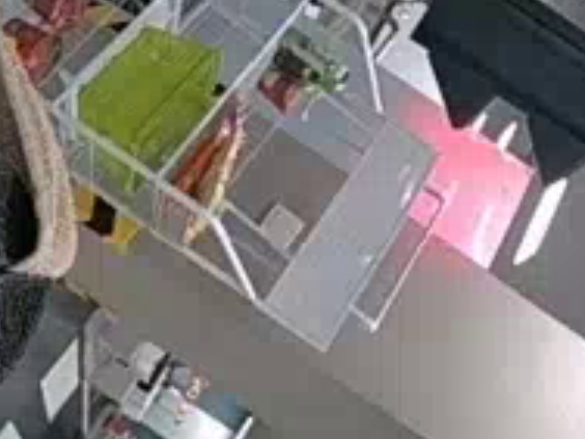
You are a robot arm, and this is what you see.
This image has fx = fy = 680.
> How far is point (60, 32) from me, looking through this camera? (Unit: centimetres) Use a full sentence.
In this image, the depth of point (60, 32) is roughly 164.6 centimetres.
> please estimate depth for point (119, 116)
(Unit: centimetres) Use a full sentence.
Point (119, 116) appears at a camera distance of 151.0 centimetres.
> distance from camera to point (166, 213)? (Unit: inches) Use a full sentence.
The z-distance from the camera to point (166, 213) is 61.6 inches.
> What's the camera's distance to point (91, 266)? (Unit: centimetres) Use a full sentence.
Measured from the camera, point (91, 266) is 241.8 centimetres away.
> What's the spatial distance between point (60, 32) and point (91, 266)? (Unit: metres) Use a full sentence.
The distance of point (60, 32) from point (91, 266) is about 1.003 metres.
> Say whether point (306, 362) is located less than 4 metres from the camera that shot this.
Yes
